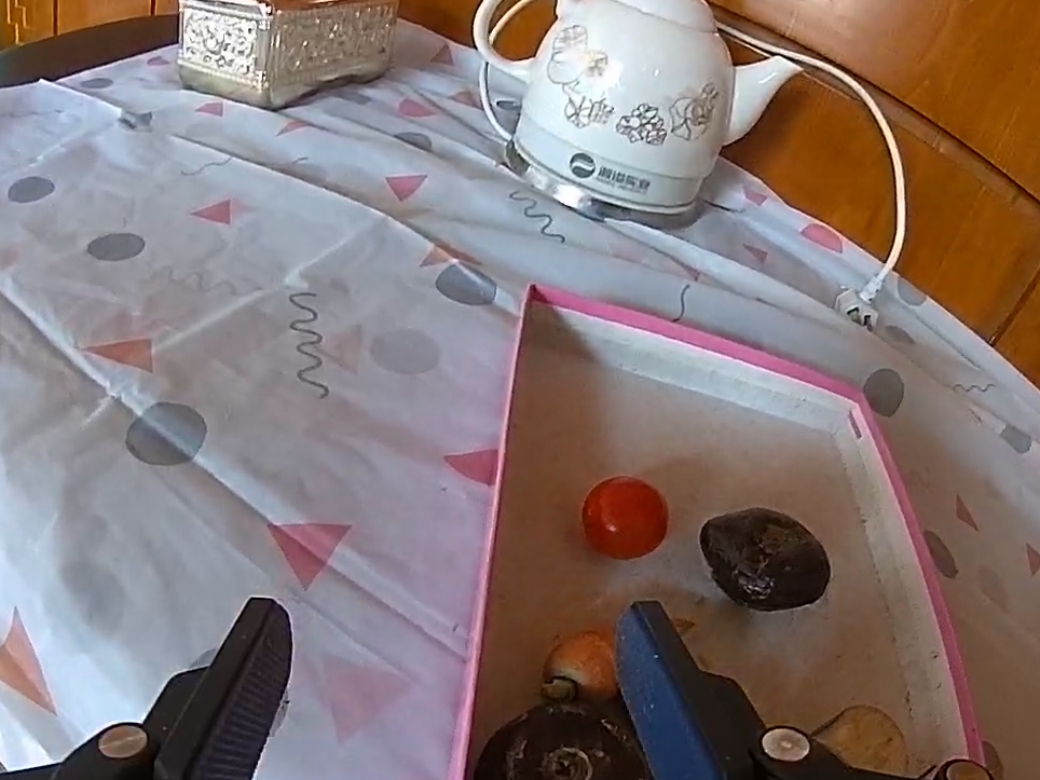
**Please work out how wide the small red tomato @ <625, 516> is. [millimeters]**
30 mm

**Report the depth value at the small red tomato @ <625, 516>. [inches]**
8.4 in

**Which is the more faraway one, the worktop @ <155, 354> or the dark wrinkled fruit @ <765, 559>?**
the worktop

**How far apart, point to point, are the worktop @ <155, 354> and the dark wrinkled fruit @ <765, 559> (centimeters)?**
24.3 cm

